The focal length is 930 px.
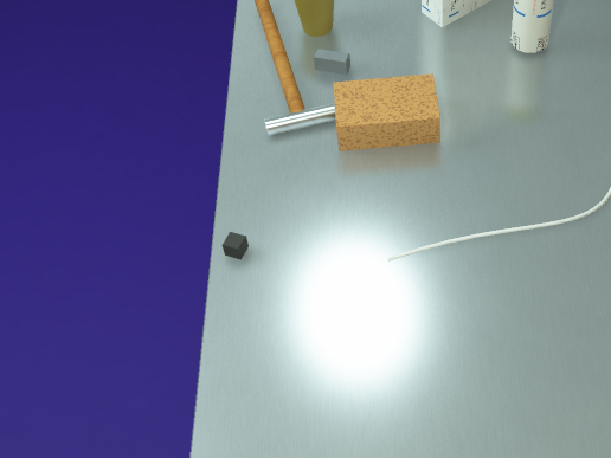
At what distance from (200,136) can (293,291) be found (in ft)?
3.994

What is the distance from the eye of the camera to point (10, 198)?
2.348 metres

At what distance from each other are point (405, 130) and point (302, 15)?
0.319 metres

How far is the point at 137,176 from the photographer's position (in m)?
2.348

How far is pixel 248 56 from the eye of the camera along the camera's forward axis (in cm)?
158.4

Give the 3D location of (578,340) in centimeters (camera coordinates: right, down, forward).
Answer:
(34.8, 14.2, 117.3)

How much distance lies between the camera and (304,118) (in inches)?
56.83

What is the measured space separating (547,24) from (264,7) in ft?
1.609

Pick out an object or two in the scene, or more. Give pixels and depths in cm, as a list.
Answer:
- block (235, 245): 129.7 cm
- hammer (288, 81): 149.7 cm
- box (386, 113): 138.8 cm

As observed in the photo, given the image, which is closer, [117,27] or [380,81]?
[380,81]

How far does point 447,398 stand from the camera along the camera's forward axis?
1.144m

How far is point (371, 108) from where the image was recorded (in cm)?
139.7

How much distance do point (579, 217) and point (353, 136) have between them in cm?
35.4

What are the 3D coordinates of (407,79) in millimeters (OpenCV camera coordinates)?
(159, -232, 1428)

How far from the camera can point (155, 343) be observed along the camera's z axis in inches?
80.05

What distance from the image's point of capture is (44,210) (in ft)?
7.583
